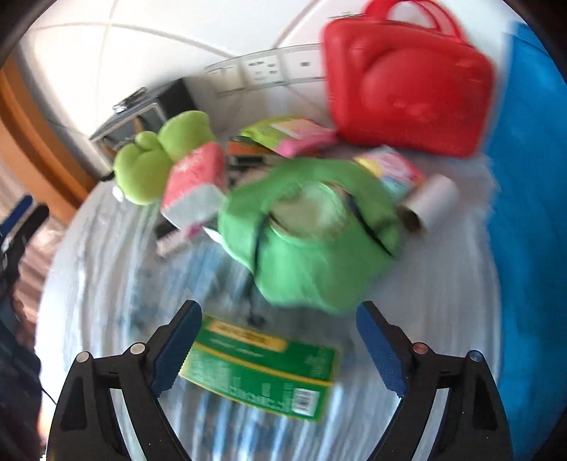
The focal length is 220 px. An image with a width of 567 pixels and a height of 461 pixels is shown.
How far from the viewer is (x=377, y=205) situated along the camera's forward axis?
239 mm

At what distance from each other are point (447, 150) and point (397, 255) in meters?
0.247

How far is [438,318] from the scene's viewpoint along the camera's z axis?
0.195 m

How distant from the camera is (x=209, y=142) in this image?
0.317m

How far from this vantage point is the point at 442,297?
0.672 ft

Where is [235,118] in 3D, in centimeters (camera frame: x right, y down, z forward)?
(-10.9, -30.3, 47.3)

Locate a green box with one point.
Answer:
(262, 369)

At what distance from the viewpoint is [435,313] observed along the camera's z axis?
199mm

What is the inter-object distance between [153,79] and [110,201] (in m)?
0.353

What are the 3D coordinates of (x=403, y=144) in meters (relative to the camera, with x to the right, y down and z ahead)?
(0.220, -0.172, 0.316)

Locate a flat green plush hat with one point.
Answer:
(312, 241)

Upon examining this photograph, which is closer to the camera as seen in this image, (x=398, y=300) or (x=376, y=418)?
(x=376, y=418)

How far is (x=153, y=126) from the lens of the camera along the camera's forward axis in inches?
14.32

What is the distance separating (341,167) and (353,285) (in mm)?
154

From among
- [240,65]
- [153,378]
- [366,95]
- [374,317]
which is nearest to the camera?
[153,378]

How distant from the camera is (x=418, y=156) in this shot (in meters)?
0.319

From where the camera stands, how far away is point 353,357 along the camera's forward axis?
0.202m

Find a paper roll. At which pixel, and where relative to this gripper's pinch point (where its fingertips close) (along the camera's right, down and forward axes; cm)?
[429, 202], offset (19.9, -8.9, 11.0)

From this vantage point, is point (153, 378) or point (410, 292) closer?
point (153, 378)

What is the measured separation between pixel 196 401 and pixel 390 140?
19.26 inches
